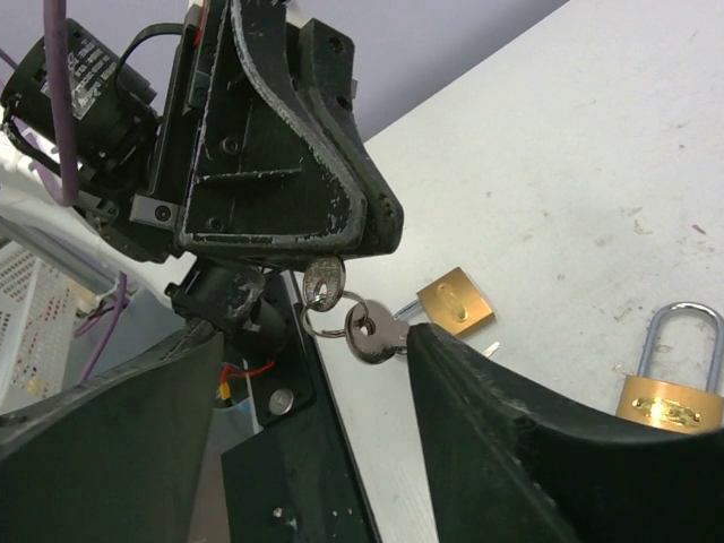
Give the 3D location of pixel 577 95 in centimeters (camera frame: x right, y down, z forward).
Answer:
(24.2, -19.9, 57.3)

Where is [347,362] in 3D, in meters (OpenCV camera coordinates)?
(-0.016, 0.094, 0.508)

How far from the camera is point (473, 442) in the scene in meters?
0.091

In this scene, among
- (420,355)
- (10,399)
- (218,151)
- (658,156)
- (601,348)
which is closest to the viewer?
(420,355)

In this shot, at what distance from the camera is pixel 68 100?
0.209 meters

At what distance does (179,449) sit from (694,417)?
34.5 cm

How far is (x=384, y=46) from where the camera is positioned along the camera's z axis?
0.679 metres

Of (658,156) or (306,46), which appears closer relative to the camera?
(306,46)

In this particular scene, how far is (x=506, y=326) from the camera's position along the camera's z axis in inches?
17.70

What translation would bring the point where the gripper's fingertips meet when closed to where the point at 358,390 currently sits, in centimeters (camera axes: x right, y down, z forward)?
(1.0, 9.9, 33.3)

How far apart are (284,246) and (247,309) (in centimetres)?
35.0

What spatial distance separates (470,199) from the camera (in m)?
0.558

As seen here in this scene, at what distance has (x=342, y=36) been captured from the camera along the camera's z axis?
20.0 centimetres

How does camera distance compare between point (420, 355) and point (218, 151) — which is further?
point (218, 151)

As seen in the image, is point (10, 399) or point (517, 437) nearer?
point (517, 437)

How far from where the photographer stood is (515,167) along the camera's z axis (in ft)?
1.819

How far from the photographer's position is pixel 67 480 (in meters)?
0.059

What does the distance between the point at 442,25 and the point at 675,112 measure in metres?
0.327

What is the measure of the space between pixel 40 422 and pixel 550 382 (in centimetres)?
39.5

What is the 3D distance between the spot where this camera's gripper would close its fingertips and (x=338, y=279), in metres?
0.018

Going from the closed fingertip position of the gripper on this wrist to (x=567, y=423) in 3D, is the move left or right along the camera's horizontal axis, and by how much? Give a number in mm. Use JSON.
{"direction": "right", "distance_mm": 45}

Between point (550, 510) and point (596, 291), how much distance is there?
16.00 inches

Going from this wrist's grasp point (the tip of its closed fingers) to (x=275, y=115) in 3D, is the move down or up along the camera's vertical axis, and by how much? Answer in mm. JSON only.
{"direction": "up", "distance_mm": 70}

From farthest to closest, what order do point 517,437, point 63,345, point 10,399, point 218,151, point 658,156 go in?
1. point 63,345
2. point 10,399
3. point 658,156
4. point 218,151
5. point 517,437

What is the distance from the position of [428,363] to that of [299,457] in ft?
1.254

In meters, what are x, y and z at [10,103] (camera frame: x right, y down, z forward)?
(-0.162, -0.078, 0.211)

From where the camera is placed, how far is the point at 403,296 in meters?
0.523
